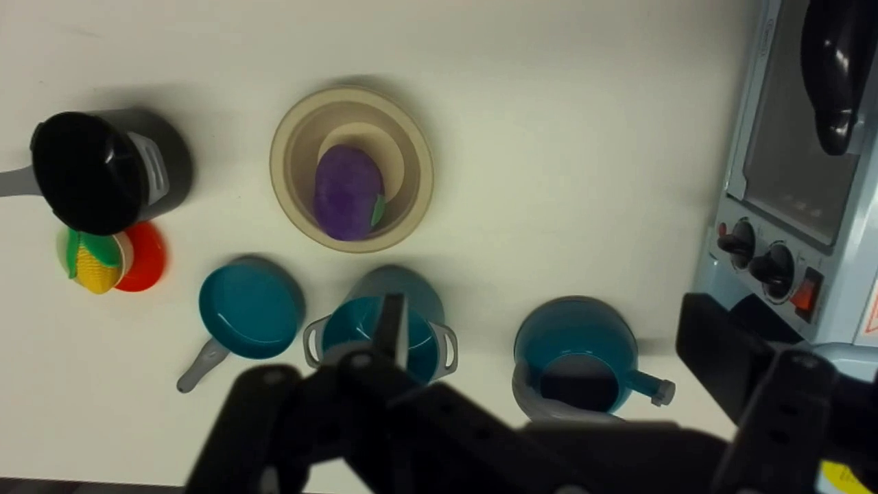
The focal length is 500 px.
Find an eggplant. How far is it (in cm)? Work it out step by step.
Location: (348, 191)
Edge pixels: (346, 240), (353, 147)
Apparent size = sqrt((353 - 346)^2 + (240 - 147)^2) = 93 px
Real size: about 8.6 cm
Depth = focal length * real size / apparent size = 500 * 8.6 / 93 = 46.2 cm
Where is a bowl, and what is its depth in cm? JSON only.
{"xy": [417, 171], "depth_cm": 47.2}
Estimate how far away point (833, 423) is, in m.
0.113
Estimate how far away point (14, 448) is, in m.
0.693
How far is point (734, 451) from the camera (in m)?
0.079
